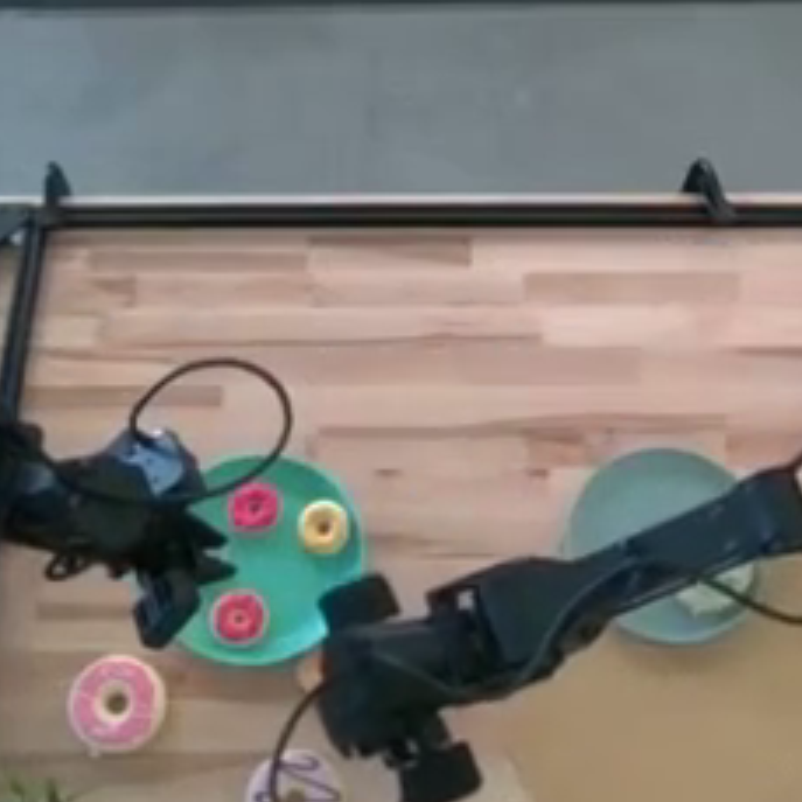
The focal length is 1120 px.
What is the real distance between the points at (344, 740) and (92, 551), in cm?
22.9
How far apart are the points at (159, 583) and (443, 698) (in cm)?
22.2
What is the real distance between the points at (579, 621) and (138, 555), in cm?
33.4
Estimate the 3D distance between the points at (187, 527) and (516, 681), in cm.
31.0
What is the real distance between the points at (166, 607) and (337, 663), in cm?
13.1
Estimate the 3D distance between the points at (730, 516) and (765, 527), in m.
0.022
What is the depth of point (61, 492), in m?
0.712
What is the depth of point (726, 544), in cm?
69.1
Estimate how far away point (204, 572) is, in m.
0.881
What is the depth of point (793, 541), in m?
0.673
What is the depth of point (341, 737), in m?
0.804
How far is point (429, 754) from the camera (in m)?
0.848
